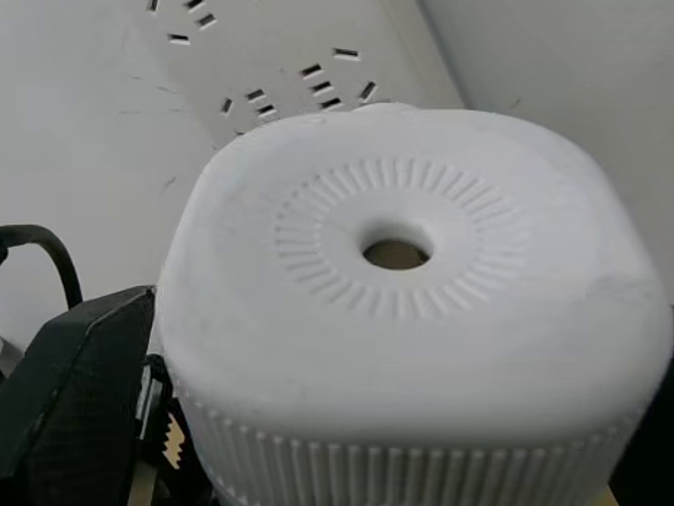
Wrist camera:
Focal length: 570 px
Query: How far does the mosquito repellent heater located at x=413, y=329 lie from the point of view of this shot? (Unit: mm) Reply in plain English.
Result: Relative to the camera, the mosquito repellent heater located at x=413, y=329 sits at a depth of 62 millimeters.
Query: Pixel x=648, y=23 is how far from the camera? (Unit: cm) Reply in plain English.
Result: From the lens, pixel x=648, y=23 is about 16.1 centimeters away.
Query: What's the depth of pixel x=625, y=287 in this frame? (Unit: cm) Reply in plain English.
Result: Pixel x=625, y=287 is at a depth of 6.7 centimeters.
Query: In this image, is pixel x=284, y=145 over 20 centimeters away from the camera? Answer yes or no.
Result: no
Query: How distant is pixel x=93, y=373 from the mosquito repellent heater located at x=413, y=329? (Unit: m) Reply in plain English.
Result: The actual distance between the mosquito repellent heater located at x=413, y=329 and pixel x=93, y=373 is close to 0.041 meters.
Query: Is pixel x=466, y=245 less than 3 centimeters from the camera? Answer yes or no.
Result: no
